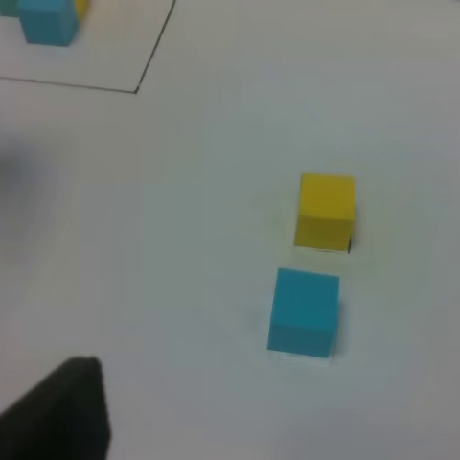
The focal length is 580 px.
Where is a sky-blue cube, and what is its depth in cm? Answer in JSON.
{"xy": [304, 311], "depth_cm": 36.3}
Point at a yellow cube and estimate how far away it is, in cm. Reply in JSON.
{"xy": [326, 211], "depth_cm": 41.2}
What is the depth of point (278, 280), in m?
0.376
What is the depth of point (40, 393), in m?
0.099
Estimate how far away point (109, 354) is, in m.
0.373
